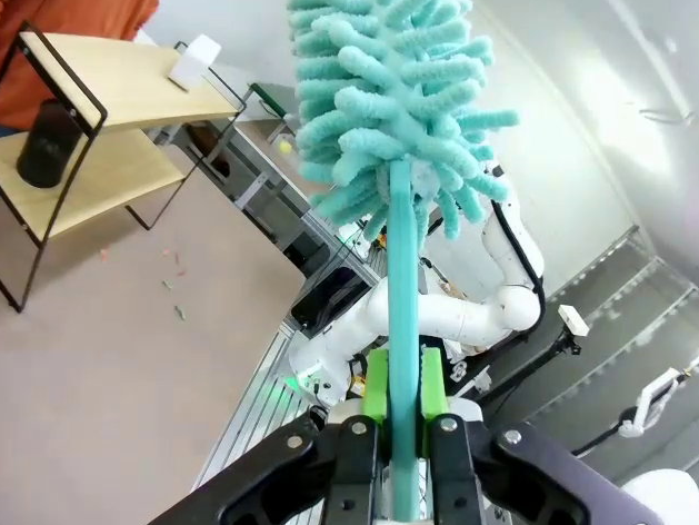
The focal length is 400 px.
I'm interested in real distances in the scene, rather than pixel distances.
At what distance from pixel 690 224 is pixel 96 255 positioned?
318.4cm

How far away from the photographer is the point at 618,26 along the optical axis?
4.958 ft

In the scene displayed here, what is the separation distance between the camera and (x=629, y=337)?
2.49 meters

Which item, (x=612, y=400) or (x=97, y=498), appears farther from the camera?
(x=612, y=400)

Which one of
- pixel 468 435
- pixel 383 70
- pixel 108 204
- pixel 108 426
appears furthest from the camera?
pixel 108 204

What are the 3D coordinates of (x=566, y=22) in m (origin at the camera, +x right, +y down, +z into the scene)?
(1.336, -1.487, 1.930)

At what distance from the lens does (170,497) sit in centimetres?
46.5

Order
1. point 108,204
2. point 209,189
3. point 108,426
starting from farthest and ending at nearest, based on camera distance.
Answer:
point 209,189 → point 108,204 → point 108,426

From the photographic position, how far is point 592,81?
85.58 inches

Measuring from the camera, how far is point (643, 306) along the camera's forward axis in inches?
100.20

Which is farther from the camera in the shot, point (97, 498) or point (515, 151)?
point (515, 151)

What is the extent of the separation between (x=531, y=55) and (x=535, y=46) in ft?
0.46

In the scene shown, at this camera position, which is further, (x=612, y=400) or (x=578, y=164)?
(x=578, y=164)

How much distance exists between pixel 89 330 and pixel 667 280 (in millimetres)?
3524

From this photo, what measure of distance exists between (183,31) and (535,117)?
8.830ft

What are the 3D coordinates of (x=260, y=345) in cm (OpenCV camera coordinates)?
(-19.3, 18.0, 85.1)

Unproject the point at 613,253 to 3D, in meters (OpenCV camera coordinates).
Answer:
(2.408, -0.092, 3.132)

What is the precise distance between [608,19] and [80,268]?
244.9cm

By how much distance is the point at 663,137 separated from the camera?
1825 mm

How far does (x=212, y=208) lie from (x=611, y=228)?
322.3cm

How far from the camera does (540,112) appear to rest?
2.80m

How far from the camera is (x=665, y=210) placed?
92.32 inches

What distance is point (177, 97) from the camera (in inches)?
18.92
